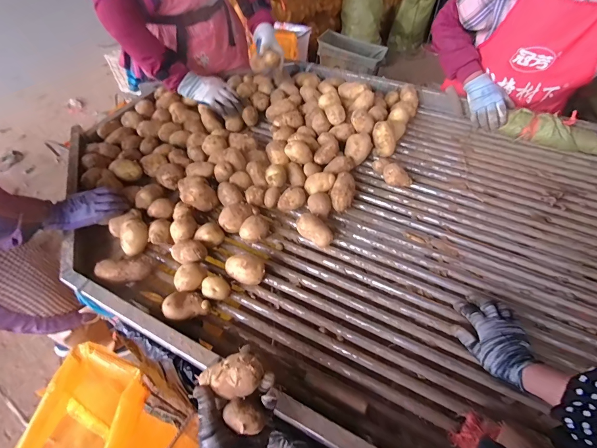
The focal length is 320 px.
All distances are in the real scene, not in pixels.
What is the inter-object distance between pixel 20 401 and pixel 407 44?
303.5 cm

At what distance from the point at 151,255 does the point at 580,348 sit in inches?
32.98

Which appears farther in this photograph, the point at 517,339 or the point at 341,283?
the point at 341,283

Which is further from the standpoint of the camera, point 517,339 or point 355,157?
point 355,157

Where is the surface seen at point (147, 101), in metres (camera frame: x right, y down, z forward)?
(-0.473, -0.382, 0.989)

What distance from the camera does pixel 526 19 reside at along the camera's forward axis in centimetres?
76.6

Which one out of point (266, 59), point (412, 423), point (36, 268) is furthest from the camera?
point (266, 59)

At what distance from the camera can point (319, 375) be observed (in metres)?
0.529

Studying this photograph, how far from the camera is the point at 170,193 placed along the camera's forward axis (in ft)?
2.560

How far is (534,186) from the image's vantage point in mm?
777

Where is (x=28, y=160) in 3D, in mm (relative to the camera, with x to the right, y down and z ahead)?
(-1640, -387, 1920)

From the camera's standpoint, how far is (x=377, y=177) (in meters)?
0.827

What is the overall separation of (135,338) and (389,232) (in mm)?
604

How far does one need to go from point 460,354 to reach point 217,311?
45.0 centimetres

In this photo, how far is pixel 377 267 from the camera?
66.1 cm

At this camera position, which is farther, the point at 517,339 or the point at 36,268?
the point at 36,268

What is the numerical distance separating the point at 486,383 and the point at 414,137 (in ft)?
2.140

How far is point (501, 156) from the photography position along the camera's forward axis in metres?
0.842

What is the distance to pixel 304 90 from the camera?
100.7 centimetres

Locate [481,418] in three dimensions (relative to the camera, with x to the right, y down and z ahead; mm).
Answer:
(266, 282, 459)

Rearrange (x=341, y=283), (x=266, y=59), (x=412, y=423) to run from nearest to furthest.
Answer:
1. (x=412, y=423)
2. (x=341, y=283)
3. (x=266, y=59)

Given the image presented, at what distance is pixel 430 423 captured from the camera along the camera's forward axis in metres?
0.485

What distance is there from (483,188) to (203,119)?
2.590ft
